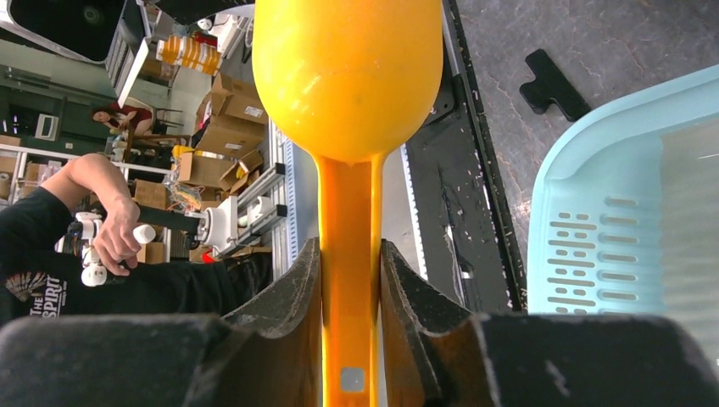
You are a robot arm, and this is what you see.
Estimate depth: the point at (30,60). 4.416 meters
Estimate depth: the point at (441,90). 0.524 meters
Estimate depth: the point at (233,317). 0.075 meters
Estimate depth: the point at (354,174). 0.120 meters
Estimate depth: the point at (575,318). 0.034 meters
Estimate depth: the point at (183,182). 3.160 meters
